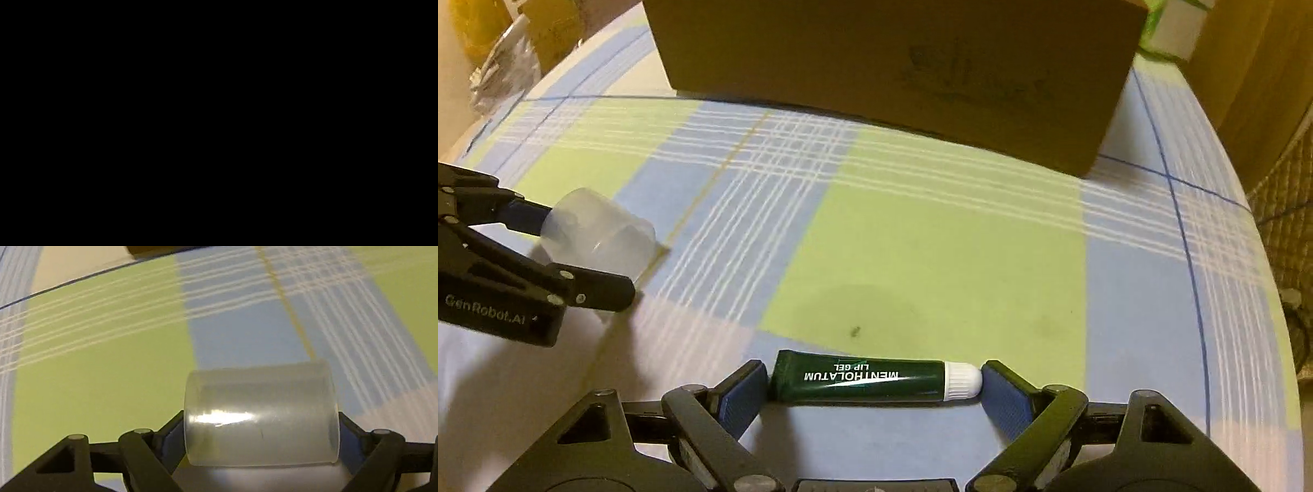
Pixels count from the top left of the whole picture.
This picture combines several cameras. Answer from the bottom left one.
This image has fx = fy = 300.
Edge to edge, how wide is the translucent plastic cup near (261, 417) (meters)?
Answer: 0.050 meters
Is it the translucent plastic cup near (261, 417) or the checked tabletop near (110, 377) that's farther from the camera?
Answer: the checked tabletop
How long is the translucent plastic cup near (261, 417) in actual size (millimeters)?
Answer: 71 millimeters
